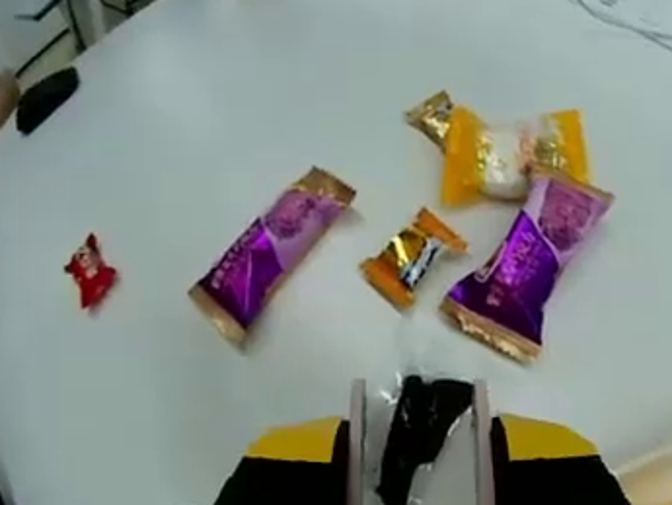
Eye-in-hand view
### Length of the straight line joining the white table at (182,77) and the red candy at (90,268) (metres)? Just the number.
0.184

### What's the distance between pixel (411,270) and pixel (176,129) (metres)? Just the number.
0.206

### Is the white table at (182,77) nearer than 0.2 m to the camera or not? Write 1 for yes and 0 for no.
0

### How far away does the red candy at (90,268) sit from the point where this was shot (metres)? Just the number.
0.213

